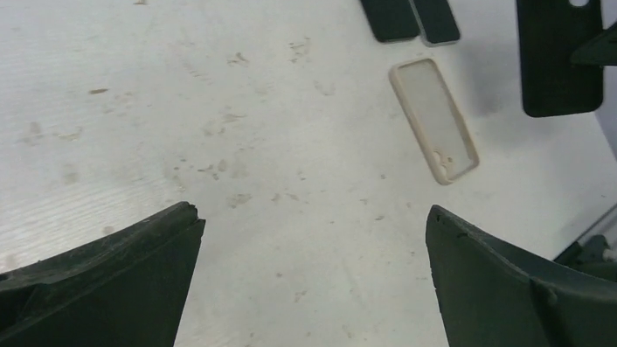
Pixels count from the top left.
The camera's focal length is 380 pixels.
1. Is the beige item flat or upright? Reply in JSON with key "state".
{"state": "flat"}
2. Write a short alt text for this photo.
A robot gripper's view of a scuffed white table with a beige case and some black items.
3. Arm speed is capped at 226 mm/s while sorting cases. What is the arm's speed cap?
226 mm/s
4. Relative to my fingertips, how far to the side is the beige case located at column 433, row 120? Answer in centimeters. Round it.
14 cm to the right
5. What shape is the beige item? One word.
Rectangular
